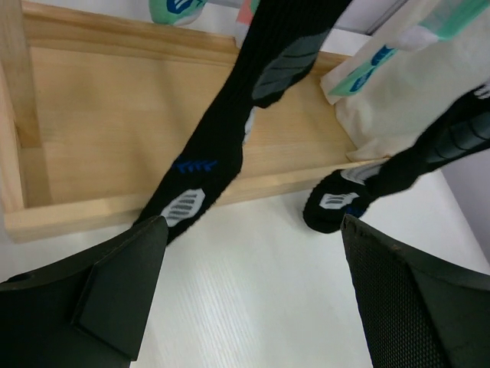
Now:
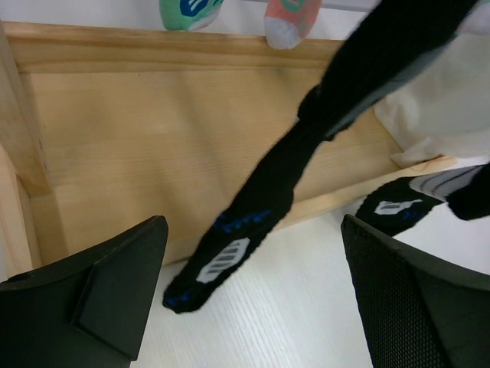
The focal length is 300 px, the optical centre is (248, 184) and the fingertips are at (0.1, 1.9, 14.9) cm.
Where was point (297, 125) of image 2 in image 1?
[230, 81]
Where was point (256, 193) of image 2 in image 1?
[202, 141]
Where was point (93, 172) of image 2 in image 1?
[79, 135]
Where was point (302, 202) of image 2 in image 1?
[255, 177]
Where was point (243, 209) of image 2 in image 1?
[194, 154]
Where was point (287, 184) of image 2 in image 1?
[233, 141]
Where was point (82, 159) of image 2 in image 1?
[70, 123]
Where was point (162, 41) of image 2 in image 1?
[149, 31]
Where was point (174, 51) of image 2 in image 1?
[159, 42]
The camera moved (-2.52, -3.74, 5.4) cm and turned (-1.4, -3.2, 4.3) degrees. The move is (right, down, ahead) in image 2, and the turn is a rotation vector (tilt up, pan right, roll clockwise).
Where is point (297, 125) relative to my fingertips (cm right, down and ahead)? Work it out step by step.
Match in image 1: (230, 81)
Lens distortion: small
Corrected for the turn = (230, 81) rotated by (1.4, 3.2, -4.3) degrees = (239, 74)
Disparity in x = 239 − 297 = -58 px
Pixels from centre = 239 − 248 = -9 px
Depth = (focal length × move right − pixels from centre × move ahead) / disparity = (300 × (-2.52) − (-9) × 5.4) / (-58) = (-756 − (-48.6)) / (-58) = -707.4 / (-58) = 12.2 cm
Right of the camera = (x − centre x) × depth / focal length = (297 − 248) × 12.2 / 300 = 2.0 cm
Down from the camera = (y − centre y) × depth / focal length = (125 − 184) × 12.2 / 300 = -2.4 cm
Offset = (right, down, depth) − fingertips = (2.0, -2.4, 12.2) − (0.1, 1.9, 14.9) = (1.9, -4.3, -2.7) cm
Between the fingers? no
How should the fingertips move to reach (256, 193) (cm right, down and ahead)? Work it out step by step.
Match in image 1: (202, 141)
Lens distortion: small
Corrected for the turn = (202, 141) rotated by (1.4, 3.2, -4.3) degrees = (216, 137)
Disparity in y = 137 − 193 = -56 px
Pixels from centre = 137 − 184 = -47 px
Depth = (focal length × move down − pixels from centre × move ahead) / disparity = (300 × (-3.74) − (-47) × 5.4) / (-56) = (-1122 − (-253.8)) / (-56) = -868.2 / (-56) = 15.5 cm
Right of the camera = (x − centre x) × depth / focal length = (256 − 248) × 15.5 / 300 = 0.4 cm
Down from the camera = (y − centre y) × depth / focal length = (193 − 184) × 15.5 / 300 = 0.5 cm
Offset = (right, down, depth) − fingertips = (0.4, 0.5, 15.5) − (0.1, 1.9, 14.9) = (0.3, -1.4, 0.6) cm
Between the fingers? maybe
